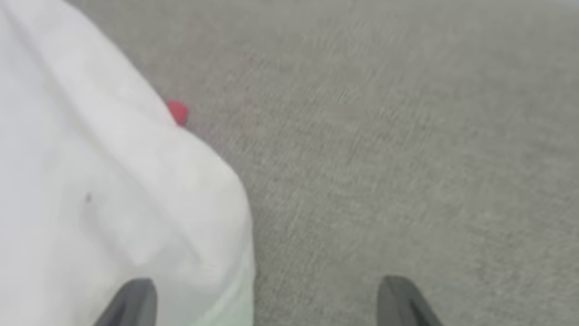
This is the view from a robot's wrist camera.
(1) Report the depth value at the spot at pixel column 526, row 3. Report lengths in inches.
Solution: 10.7 in
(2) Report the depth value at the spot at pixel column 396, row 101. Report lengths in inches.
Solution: 8.4 in
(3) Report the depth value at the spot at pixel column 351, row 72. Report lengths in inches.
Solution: 8.8 in
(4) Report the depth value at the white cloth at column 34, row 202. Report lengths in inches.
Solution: 4.4 in
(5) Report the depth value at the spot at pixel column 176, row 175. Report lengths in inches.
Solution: 5.1 in
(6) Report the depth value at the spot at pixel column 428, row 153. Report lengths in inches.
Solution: 7.7 in
